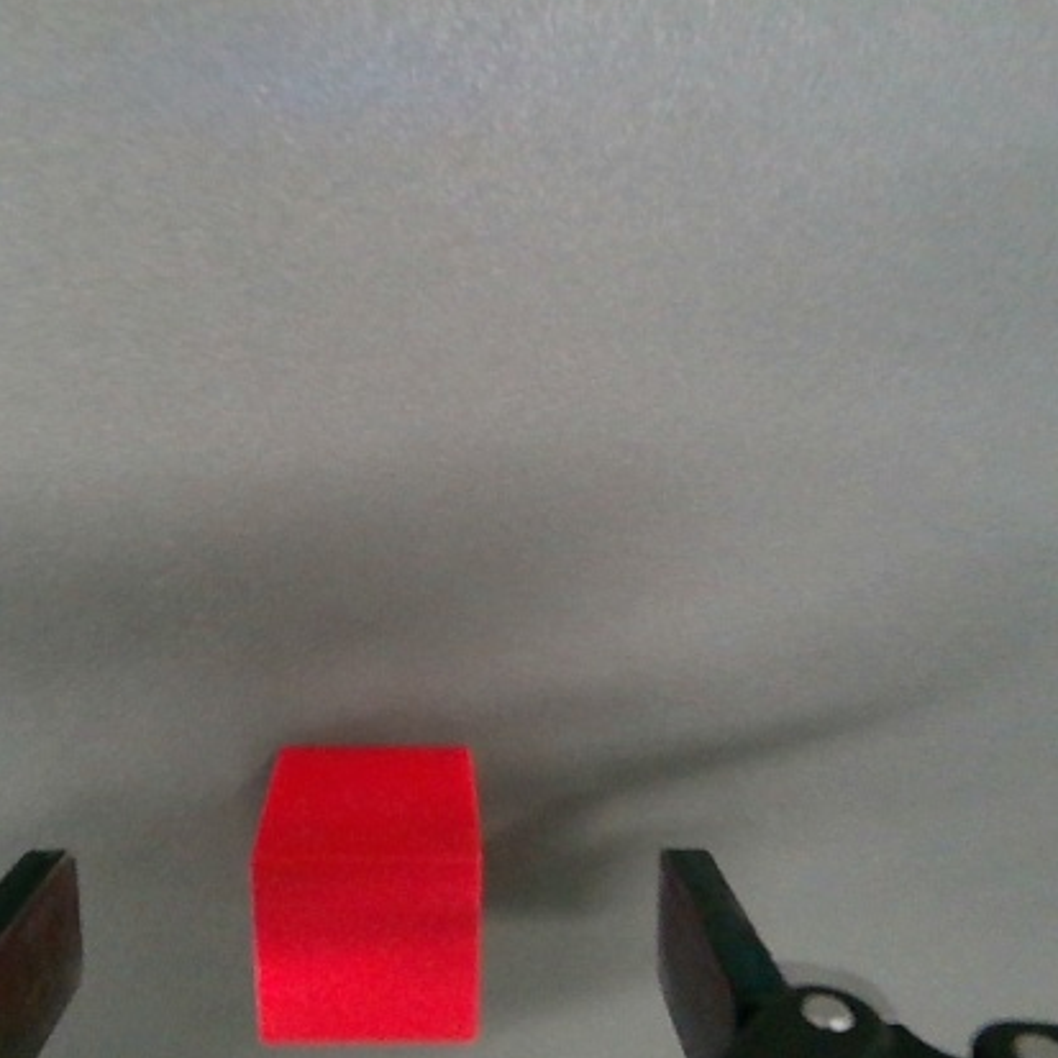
Input: How far should the jaws open to grab the red cube?
Output: 3.3 cm
Input: If you measured the red cube with a tape, what would you get along its longest side?
Output: 4.7 cm
Input: Depth estimate for the red cube, please.
Output: 14.2 cm
